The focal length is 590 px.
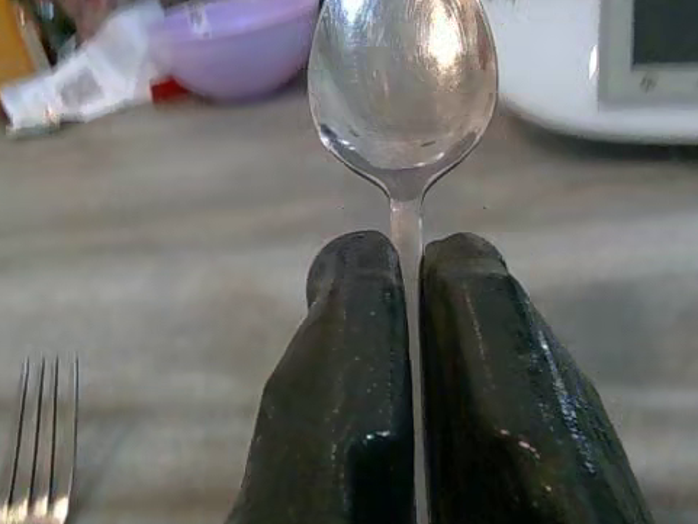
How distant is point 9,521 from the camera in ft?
0.557

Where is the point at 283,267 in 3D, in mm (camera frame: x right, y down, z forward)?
(-28, 2, 257)

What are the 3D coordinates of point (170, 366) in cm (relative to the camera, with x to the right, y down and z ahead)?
(-6.4, 3.7, 21.5)

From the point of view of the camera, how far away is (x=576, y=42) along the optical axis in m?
0.280

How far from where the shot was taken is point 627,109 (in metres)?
0.272

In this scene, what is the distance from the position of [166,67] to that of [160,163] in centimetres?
11.4

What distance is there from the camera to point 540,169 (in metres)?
0.298

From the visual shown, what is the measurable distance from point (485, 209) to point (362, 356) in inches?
8.67

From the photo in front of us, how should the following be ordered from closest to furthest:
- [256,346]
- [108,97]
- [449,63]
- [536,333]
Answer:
[536,333] → [449,63] → [256,346] → [108,97]

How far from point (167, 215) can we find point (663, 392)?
0.244m

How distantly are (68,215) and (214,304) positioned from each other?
145 millimetres

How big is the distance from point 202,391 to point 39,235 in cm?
17.5

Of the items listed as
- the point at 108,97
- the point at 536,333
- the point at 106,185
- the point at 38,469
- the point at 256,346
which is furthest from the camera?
the point at 108,97

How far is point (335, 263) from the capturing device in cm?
8.7

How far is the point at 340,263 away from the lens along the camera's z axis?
8.6cm

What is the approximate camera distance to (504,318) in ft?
0.228

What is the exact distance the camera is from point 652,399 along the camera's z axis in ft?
0.574

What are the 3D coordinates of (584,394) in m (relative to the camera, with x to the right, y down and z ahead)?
(0.025, 0.014, 0.065)

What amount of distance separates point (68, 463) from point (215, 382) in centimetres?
5.0

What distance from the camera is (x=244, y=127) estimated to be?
0.410 m

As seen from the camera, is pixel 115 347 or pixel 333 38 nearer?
pixel 333 38

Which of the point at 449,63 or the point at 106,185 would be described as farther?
the point at 106,185

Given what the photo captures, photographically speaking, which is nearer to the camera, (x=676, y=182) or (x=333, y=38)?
(x=333, y=38)
